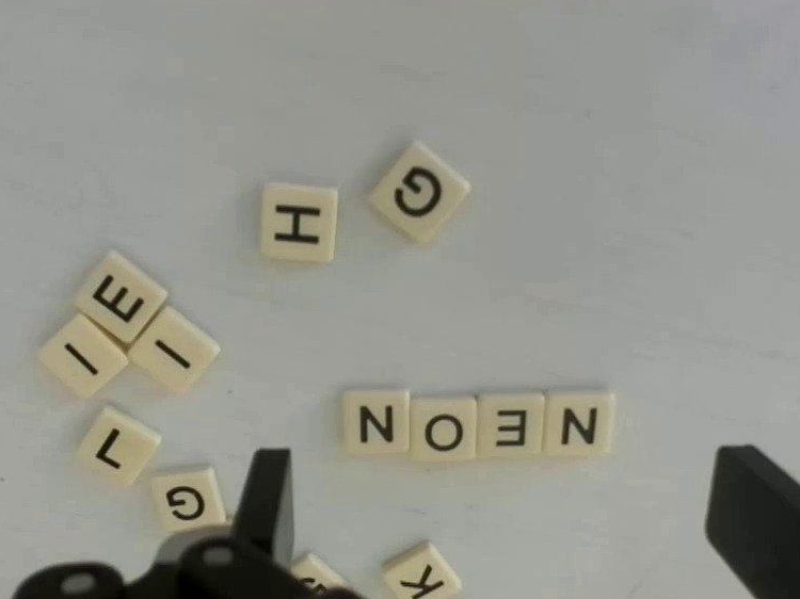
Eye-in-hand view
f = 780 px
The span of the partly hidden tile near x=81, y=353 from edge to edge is 0.018 m.
